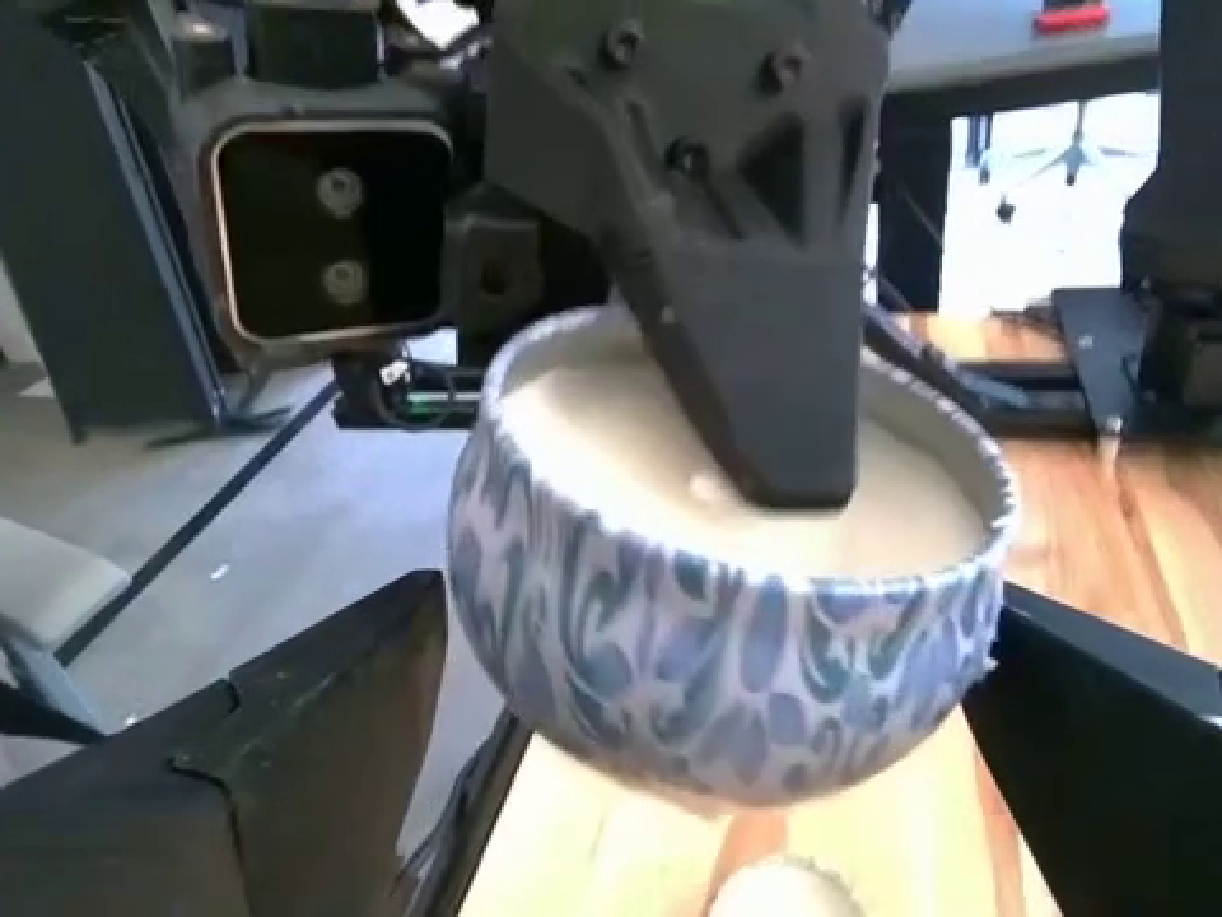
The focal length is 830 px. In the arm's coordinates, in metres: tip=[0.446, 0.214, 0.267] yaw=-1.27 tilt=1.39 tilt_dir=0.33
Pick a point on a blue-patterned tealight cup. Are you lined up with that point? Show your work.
Blue-patterned tealight cup: pixel (724, 599)
Going straight down, the gripper lands at: (709, 601)
Gap right in the image: about 0.002 m
Gap up in the image: about -0.026 m
Image right, in the arm's axes = (cos(yaw), sin(yaw)) = (cos(-1.27), sin(-1.27)) = (0.296, -0.955)
Image up, in the arm's axes = (-sin(yaw), cos(yaw)) = (0.955, 0.296)
Move = gap right * image right + gap up * image up = 0.002 * (0.296, -0.955) + (-0.026) * (0.955, 0.296) = (-0.024, -0.010) m
Target = tip + move = (0.446, 0.214) + (-0.024, -0.010) = (0.422, 0.204) m
Distance to move = sqrt((-0.024)^2 + (-0.010)^2) = 0.026 m
Lined up (within 0.02 m)? 0.026 >= 0.02, so no
